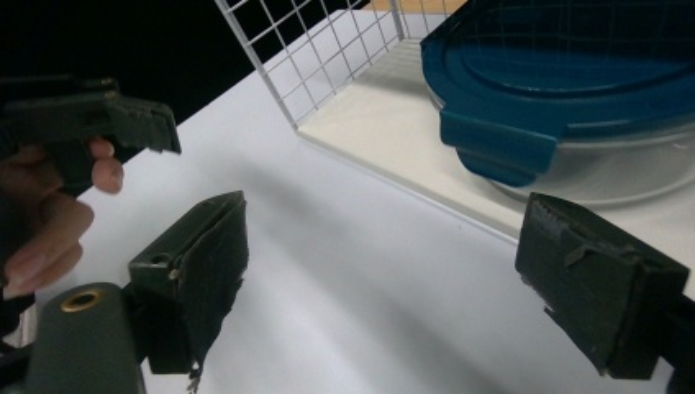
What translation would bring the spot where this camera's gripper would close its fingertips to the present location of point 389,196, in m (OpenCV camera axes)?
(0.021, -0.007, 0.138)

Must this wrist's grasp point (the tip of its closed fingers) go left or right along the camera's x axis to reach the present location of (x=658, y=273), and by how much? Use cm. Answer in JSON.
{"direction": "right", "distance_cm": 4.2}

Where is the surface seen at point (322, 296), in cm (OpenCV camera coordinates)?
(-1.5, 6.0, 21.5)

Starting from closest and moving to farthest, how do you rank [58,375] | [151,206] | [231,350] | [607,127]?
1. [58,375]
2. [607,127]
3. [231,350]
4. [151,206]

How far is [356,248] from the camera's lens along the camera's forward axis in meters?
0.230

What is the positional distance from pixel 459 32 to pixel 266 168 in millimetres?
196

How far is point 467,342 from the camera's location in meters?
0.169

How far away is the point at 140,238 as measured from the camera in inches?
12.72

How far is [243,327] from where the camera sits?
219 millimetres

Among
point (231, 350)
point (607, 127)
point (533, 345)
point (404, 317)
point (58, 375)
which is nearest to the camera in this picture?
point (58, 375)

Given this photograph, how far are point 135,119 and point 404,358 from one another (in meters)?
0.178

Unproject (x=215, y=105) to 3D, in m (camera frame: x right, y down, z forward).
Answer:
(-0.172, -0.119, 0.466)

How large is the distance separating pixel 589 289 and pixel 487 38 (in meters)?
0.168

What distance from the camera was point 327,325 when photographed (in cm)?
20.0

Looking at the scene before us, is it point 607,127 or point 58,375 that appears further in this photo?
point 607,127

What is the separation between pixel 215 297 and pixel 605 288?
76 mm

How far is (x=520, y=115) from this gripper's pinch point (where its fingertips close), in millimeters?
87

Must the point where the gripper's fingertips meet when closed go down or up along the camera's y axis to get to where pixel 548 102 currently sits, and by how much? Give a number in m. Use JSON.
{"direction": "up", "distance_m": 0.047}

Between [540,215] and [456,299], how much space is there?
4.49 inches

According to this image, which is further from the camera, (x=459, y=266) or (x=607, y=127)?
(x=459, y=266)

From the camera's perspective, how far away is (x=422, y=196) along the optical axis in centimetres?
23.6

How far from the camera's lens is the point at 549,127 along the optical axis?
0.141 meters

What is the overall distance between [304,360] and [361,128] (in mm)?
179

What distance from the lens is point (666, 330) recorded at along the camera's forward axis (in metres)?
0.060

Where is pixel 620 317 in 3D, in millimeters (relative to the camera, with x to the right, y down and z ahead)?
(48, 21, 62)

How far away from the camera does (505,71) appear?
0.171 metres

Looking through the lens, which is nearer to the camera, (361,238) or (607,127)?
(607,127)
